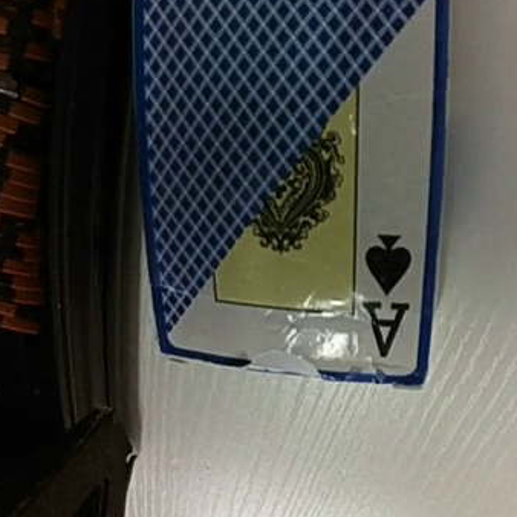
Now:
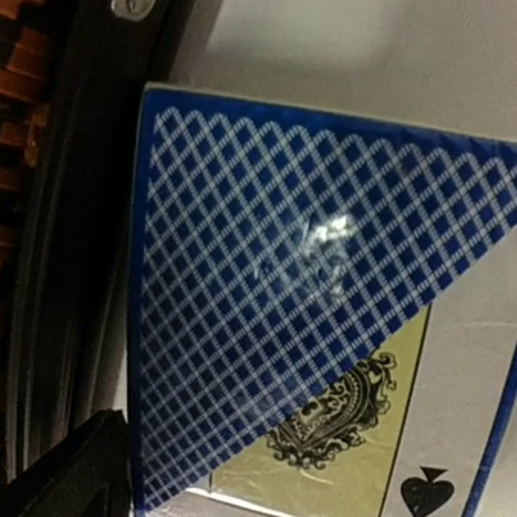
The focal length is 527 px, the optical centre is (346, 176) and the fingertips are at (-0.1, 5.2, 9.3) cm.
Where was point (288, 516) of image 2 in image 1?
[279, 304]
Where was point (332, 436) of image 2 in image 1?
[302, 214]
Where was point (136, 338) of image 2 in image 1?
[145, 163]
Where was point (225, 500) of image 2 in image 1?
[228, 299]
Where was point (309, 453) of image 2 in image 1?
[287, 234]
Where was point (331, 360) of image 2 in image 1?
[291, 145]
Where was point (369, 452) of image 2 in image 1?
[333, 225]
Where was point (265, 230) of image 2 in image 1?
[230, 51]
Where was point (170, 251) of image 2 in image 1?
[164, 84]
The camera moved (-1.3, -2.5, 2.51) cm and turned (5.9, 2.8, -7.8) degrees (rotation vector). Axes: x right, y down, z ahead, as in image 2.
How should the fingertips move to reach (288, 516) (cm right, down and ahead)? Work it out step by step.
In image 1: (279, 304)
Lens distortion: too large to triangulate
Depth ≈ 8.1 cm
Right of the camera ≈ -1.1 cm
Down from the camera ≈ 6.1 cm
Offset = (right, down, depth) − fingertips = (-1.1, 6.1, 8.1) − (-0.1, 5.2, 9.3) = (-1.0, 0.9, -1.2) cm
Is that point where the fingertips would close? yes
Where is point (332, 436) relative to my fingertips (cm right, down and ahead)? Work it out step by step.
In image 1: (302, 214)
Lens distortion: too large to triangulate
Depth ≈ 7.8 cm
Right of the camera ≈ -0.2 cm
Down from the camera ≈ 4.2 cm
Offset = (right, down, depth) − fingertips = (-0.2, 4.2, 7.8) − (-0.1, 5.2, 9.3) = (-0.1, -1.0, -1.5) cm
Is that point where the fingertips would close? maybe
